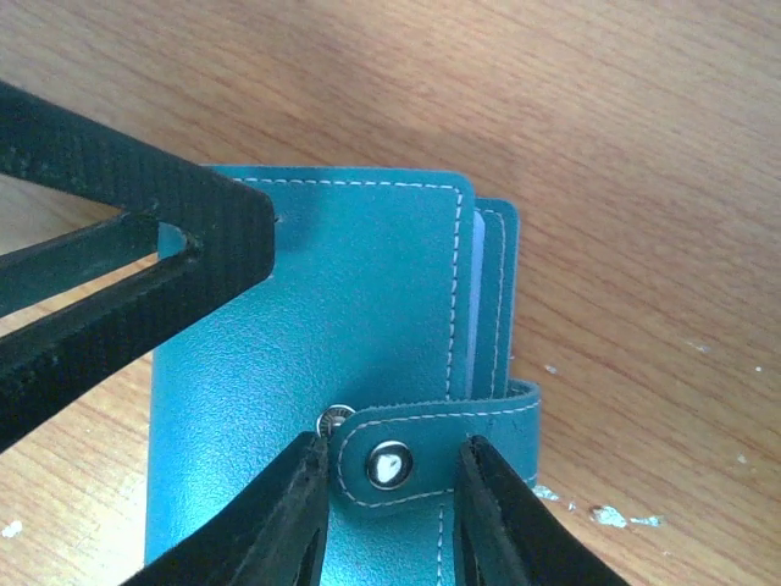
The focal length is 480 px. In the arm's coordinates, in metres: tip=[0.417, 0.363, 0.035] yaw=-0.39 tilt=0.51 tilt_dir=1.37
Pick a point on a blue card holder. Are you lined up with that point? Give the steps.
Blue card holder: pixel (381, 314)
Where the gripper would land: (397, 453)
Gap right in the image: about -0.003 m
Gap up in the image: about 0.028 m
Image right, in the arm's axes = (cos(yaw), sin(yaw)) = (cos(-0.39), sin(-0.39)) = (0.925, -0.380)
Image up, in the arm's axes = (-sin(yaw), cos(yaw)) = (0.380, 0.925)
Move = gap right * image right + gap up * image up = -0.003 * (0.925, -0.380) + 0.028 * (0.380, 0.925) = (0.008, 0.027) m
Goal = tip + move = (0.417, 0.363) + (0.008, 0.027) = (0.425, 0.390) m
Length of the move = sqrt(0.008^2 + 0.027^2) = 0.028 m
Lined up (within 0.02 m)? 0.028 >= 0.02, so no
